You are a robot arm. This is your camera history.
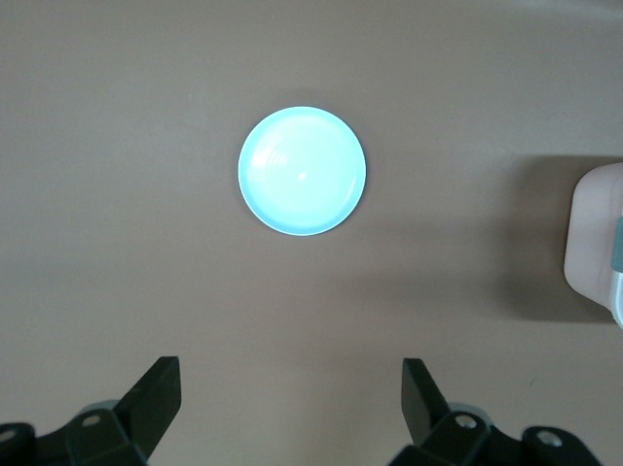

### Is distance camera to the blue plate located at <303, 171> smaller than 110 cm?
yes

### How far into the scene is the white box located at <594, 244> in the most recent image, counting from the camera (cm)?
approximately 49.4 cm

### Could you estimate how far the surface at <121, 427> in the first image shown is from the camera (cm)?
approximately 10.5 cm

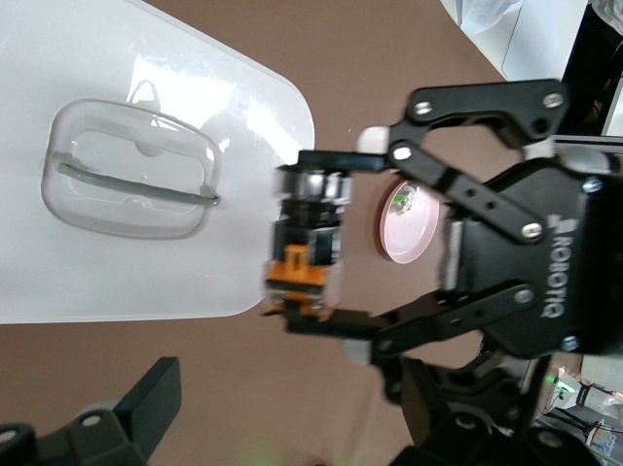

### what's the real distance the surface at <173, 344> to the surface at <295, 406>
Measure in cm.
approximately 30.3 cm

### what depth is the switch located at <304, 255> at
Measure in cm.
approximately 15.2 cm

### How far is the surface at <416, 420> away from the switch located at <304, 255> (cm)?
approximately 7.2 cm

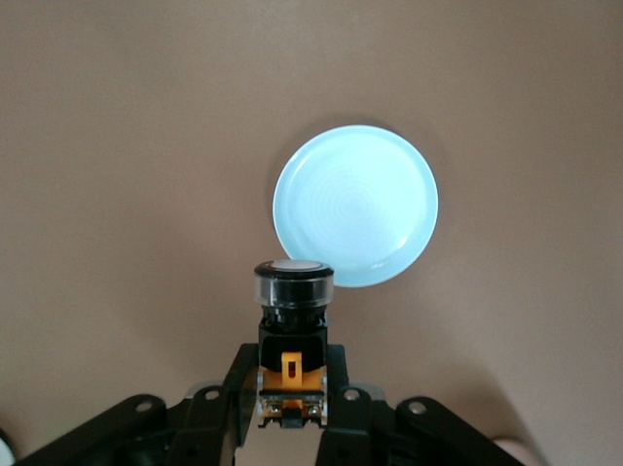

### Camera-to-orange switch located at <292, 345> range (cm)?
approximately 13.7 cm

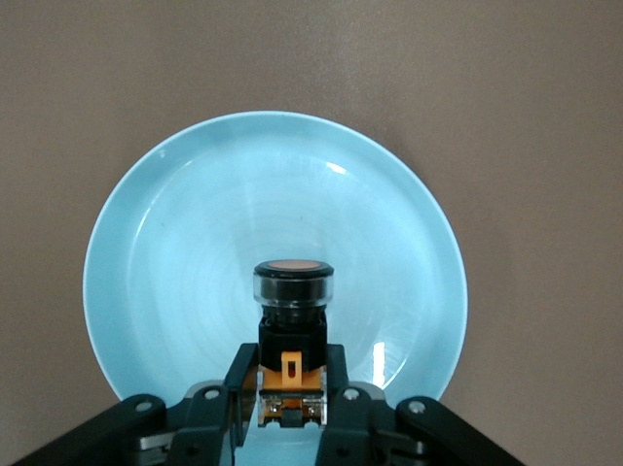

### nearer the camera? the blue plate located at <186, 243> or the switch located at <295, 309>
the switch

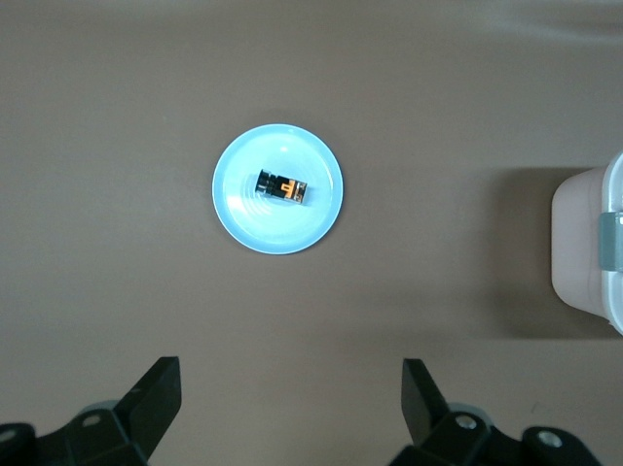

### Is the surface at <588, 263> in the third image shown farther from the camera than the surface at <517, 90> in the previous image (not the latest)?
yes

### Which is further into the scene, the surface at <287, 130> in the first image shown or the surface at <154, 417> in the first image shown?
the surface at <287, 130> in the first image shown

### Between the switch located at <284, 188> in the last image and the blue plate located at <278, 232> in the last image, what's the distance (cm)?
approximately 7.0 cm

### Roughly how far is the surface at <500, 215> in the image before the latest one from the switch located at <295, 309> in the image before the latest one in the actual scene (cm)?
approximately 11.9 cm

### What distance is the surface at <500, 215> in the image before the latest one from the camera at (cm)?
approximately 19.0 cm

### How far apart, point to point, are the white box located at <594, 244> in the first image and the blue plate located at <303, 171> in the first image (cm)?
approximately 40.7 cm

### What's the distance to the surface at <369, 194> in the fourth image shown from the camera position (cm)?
approximately 18.3 cm

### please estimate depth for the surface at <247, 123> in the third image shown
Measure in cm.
approximately 41.5 cm

